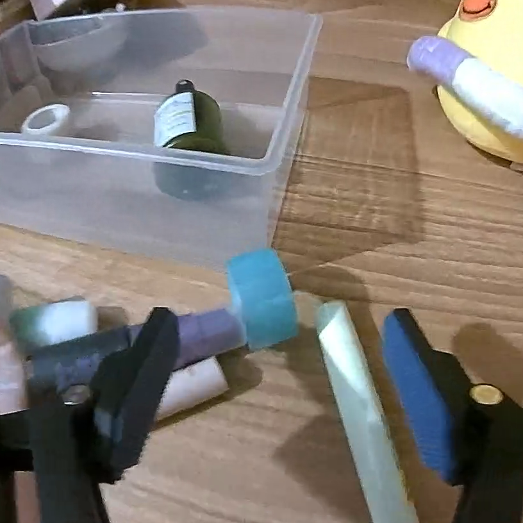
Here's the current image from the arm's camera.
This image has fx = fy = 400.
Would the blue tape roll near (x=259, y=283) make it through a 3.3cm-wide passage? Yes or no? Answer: Yes.
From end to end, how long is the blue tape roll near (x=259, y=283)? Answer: 3.7cm.
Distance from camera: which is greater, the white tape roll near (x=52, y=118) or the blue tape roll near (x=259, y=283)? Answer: The white tape roll.
